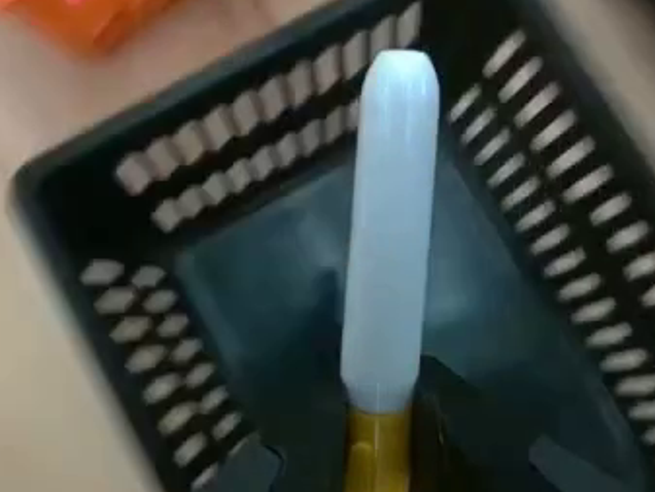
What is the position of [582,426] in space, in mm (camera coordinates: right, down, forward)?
(67, 48, 165)

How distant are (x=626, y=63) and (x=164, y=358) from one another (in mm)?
152

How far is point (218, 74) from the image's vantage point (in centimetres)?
12.7

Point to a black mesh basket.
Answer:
(271, 286)

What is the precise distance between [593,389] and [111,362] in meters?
0.122

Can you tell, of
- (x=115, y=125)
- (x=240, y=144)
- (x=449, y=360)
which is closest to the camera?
(x=115, y=125)

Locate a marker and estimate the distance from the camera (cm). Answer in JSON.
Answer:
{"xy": [391, 209], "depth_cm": 8.5}

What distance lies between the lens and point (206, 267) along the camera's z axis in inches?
6.66

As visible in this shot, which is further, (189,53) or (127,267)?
(189,53)

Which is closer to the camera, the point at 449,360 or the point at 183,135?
the point at 183,135

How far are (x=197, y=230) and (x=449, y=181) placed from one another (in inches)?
2.76

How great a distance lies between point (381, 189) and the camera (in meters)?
0.085

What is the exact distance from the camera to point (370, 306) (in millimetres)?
89

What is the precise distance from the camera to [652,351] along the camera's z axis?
14.4cm

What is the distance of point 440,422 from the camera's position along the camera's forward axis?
0.266ft

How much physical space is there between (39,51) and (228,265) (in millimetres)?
85

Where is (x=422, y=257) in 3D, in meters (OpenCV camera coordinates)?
(0.013, 0.002, 0.088)

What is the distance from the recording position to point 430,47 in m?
0.150

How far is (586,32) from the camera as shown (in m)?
0.185
